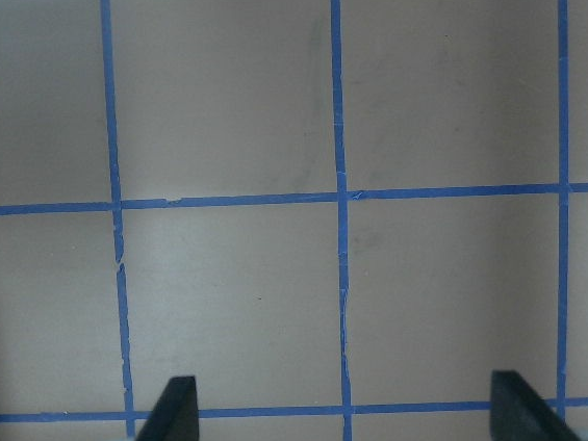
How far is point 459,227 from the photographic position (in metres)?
0.520

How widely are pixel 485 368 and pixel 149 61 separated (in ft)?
1.625

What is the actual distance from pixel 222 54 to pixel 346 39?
0.132 m

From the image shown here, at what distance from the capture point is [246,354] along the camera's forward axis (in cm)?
54.2

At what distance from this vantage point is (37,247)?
0.536m

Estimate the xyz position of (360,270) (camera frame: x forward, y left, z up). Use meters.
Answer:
(0.528, -0.073, -0.055)

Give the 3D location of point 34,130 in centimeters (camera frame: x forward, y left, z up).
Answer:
(52.4, 27.9, 9.7)

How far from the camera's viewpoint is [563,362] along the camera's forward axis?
20.89 inches

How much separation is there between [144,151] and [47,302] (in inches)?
7.89

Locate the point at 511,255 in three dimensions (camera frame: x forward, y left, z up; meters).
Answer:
(0.521, -0.236, -0.038)

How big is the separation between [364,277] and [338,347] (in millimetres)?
85

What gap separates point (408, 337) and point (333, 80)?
0.291m

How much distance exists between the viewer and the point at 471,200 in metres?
0.516

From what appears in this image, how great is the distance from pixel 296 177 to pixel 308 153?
2.9 centimetres

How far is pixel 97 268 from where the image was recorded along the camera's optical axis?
0.537 m

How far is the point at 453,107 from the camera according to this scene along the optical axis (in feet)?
1.663

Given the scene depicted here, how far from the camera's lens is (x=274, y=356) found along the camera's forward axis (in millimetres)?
541

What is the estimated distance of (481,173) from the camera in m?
0.513
